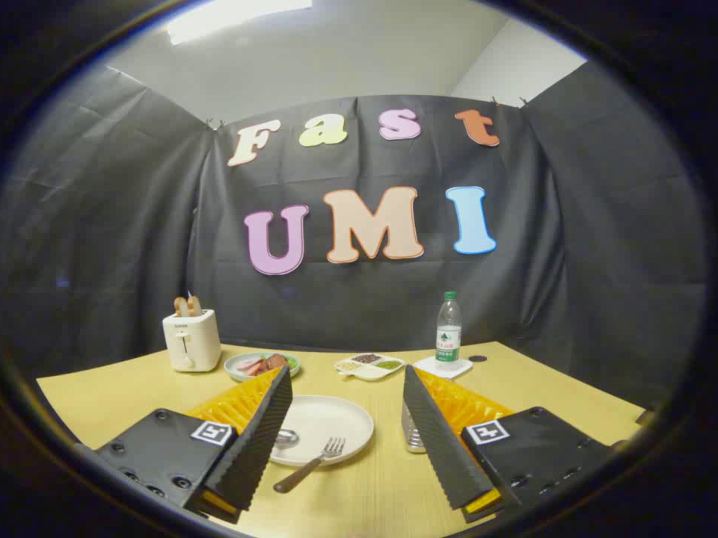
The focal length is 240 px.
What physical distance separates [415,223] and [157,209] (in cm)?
118.1

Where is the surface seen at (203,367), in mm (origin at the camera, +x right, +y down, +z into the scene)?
(-412, 294, 501)

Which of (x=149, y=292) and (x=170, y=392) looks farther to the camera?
(x=149, y=292)

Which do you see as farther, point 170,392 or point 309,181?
point 309,181

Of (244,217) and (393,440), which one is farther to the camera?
(244,217)

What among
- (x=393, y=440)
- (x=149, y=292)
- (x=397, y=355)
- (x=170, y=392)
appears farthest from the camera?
(x=149, y=292)

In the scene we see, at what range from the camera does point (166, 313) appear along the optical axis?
34.02 inches

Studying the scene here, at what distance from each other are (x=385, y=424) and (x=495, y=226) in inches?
34.14

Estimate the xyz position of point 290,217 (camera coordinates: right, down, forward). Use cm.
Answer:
(-27.2, -24.1, 93.7)

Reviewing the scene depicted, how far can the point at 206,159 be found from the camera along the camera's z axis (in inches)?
40.36

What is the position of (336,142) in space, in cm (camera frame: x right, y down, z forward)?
(-9.3, -64.4, 94.6)

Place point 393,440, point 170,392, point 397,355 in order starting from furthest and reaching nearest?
1. point 397,355
2. point 170,392
3. point 393,440

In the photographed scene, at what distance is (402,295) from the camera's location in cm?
87.3

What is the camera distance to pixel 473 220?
0.857 meters

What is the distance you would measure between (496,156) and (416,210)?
20.15 inches

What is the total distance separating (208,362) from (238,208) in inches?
30.10

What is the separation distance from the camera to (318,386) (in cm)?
48.9

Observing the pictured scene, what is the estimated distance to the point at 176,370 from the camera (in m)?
0.485

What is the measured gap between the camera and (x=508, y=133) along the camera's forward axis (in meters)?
0.819

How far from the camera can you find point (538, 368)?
17.37 inches

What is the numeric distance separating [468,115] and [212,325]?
146.2cm

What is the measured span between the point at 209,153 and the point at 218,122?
337 mm

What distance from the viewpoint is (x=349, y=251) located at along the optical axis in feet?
2.965
